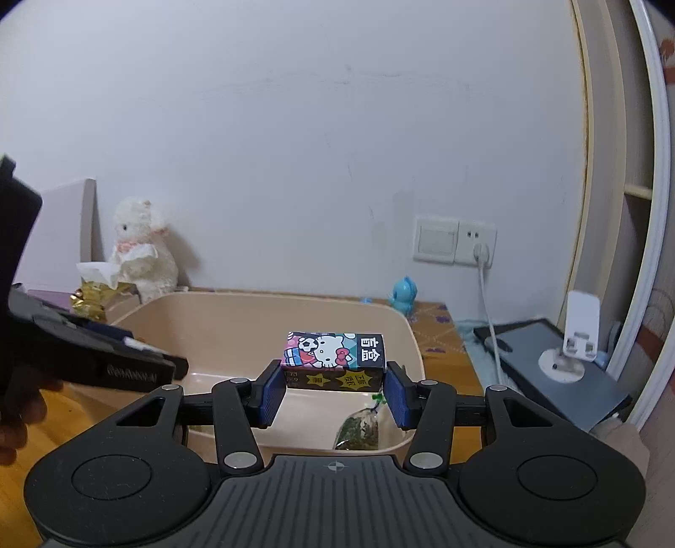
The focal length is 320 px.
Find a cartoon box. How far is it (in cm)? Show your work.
Position in the image: (334, 358)
Edges: (281, 360), (384, 363)
Span in the image = √((384 - 281)² + (363 - 360)²) = 103 px
Real span ≈ 4.5 cm
Distance from the camera = focal length · real span / span in the image = 320 · 4.5 / 103 = 14.0 cm
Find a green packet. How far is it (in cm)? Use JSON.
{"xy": [357, 430], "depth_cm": 27.0}
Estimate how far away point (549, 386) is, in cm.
41.9
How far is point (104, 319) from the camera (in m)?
0.464
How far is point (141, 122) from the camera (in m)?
0.542
